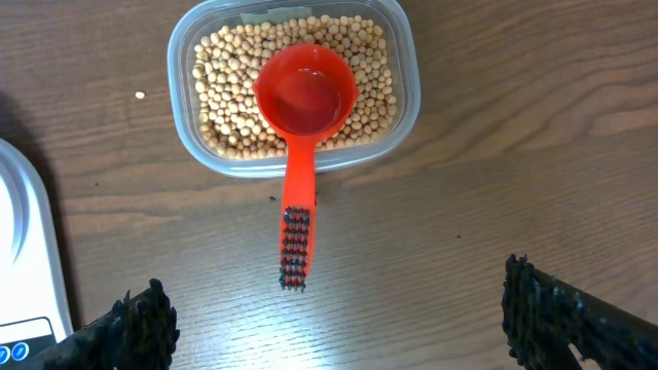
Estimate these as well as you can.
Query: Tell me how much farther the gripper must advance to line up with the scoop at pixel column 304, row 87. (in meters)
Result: 0.159 meters
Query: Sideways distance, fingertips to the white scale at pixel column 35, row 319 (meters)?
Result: 0.226 meters left
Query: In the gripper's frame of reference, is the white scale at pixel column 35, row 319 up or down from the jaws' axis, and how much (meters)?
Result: 0.132 meters down
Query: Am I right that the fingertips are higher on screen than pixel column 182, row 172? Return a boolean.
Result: false
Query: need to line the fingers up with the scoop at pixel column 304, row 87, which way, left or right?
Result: left
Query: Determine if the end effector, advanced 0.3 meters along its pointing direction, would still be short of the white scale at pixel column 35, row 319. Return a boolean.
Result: false
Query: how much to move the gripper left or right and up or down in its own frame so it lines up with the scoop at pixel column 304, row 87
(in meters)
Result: 0.015 meters left; 0.036 meters up
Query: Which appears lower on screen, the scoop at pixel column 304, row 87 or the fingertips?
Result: the fingertips
